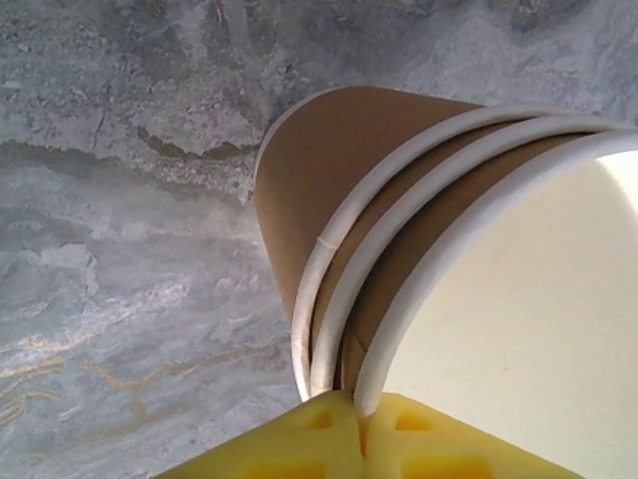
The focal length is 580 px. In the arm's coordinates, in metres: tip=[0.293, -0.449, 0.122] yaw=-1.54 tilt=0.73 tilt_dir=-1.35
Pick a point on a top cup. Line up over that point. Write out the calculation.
Top cup: pixel (564, 284)
Where the gripper would land: (129, 250)
Offset right in the picture ≈ 0.064 m
Offset up in the picture ≈ 0.004 m
Picture right, in the arm's axes = (cos(yaw), sin(yaw)) = (cos(-1.54), sin(-1.54)) = (0.031, -1.000)
Picture up, in the arm's axes = (-sin(yaw), cos(yaw)) = (1.000, 0.031)
Move = offset right * picture right + offset up * picture up = 0.064 * (0.031, -1.000) + 0.004 * (1.000, 0.031) = (0.006, -0.064) m
Goal = tip + move = (0.293, -0.449) + (0.006, -0.064) = (0.299, -0.513) m
Length of the move = sqrt(0.006^2 + (-0.064)^2) = 0.064 m
Lined up already (within 0.02 m)? 0.064 >= 0.02, so no
